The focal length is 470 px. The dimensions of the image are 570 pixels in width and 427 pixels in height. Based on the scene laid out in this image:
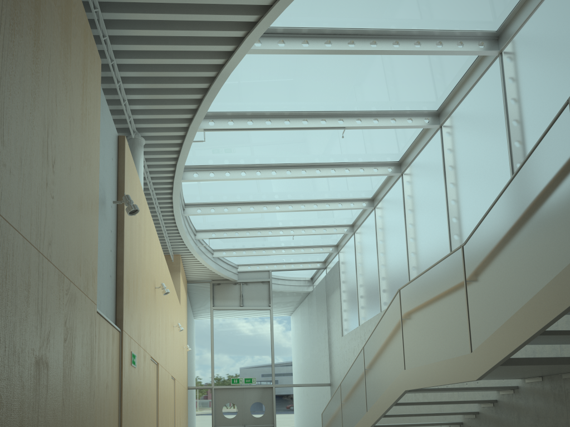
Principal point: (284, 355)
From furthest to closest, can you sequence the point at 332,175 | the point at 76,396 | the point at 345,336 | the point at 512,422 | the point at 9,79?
the point at 345,336
the point at 332,175
the point at 512,422
the point at 76,396
the point at 9,79

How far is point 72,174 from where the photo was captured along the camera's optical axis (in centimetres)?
305

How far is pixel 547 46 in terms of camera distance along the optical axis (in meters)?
5.45

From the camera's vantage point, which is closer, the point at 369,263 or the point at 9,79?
the point at 9,79

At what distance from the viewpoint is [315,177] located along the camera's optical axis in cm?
945

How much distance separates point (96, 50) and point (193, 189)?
6.32 meters

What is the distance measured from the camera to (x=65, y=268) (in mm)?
2899

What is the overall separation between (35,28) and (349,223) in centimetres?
1102

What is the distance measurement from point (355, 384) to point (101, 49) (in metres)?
5.58

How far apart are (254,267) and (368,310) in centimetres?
549

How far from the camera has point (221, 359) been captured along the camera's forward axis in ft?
50.8

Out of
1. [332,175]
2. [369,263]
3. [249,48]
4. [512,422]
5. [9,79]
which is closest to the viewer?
[9,79]

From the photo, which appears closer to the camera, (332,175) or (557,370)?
(557,370)

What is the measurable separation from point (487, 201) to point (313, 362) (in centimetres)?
972

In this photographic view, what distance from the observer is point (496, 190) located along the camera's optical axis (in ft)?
21.2

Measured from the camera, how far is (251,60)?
631 cm

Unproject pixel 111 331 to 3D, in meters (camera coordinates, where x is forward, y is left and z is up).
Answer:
(4.29, 1.57, 0.22)

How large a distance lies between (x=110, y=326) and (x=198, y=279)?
11.7 metres

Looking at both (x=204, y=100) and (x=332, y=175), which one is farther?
(x=332, y=175)

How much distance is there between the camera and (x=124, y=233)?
15.9 ft

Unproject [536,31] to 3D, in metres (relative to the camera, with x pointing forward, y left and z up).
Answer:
(5.63, -2.99, 3.86)

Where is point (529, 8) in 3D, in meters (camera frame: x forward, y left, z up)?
(5.71, -2.95, 4.19)

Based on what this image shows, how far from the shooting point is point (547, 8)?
214 inches
